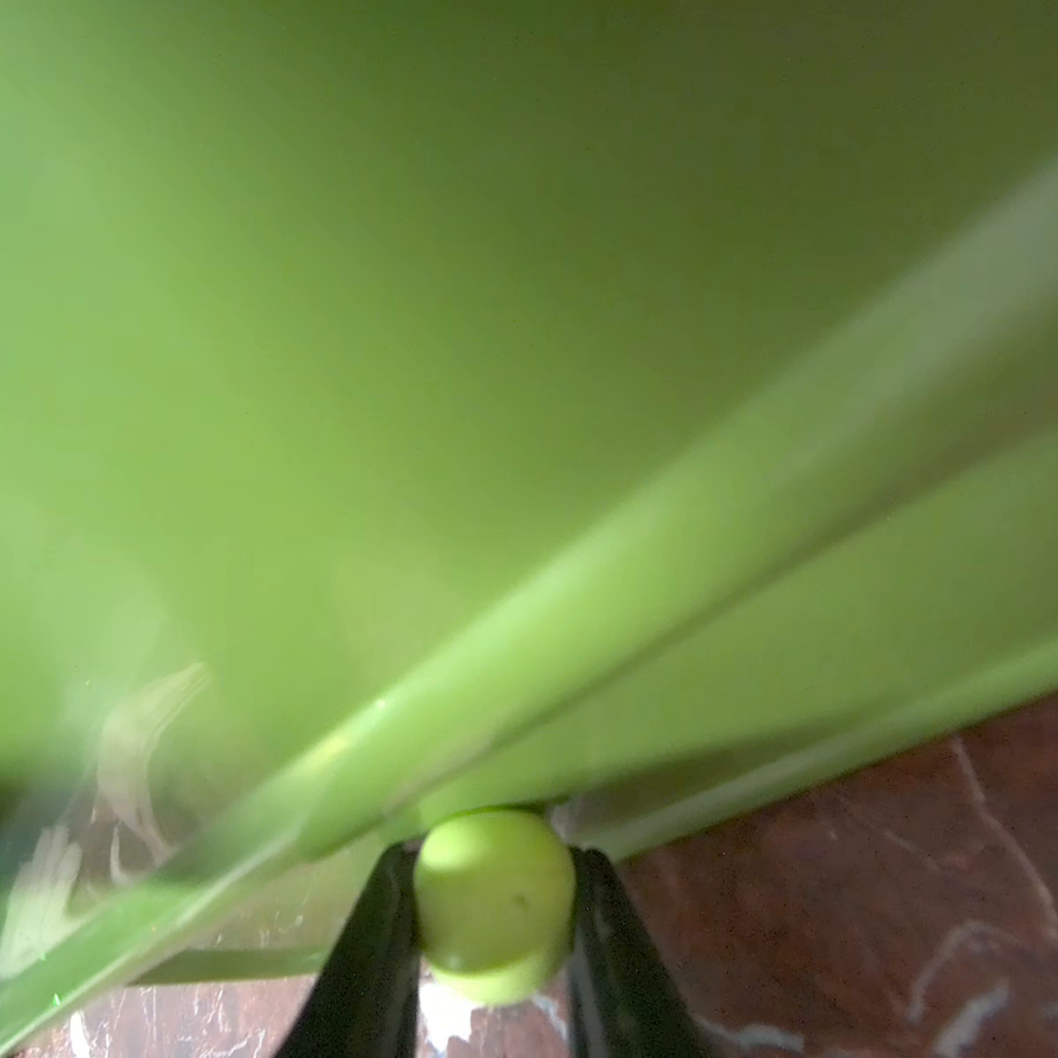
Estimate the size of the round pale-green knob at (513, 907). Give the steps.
Actual size: about 2.1 cm
Edges: (415, 907), (575, 907)
Size in pixels = 575 - 415 = 160 px
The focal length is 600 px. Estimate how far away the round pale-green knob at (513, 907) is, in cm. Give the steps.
Distance from the camera = focal length * actual size / size in pixels = 600 * 2.1 / 160 = 7.9 cm
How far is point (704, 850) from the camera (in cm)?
10.7
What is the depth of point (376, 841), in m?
0.091
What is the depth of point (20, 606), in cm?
4.9
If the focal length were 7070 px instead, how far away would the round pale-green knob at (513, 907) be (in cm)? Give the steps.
Distance from the camera = focal length * actual size / size in pixels = 7070 * 2.1 / 160 = 92.8 cm
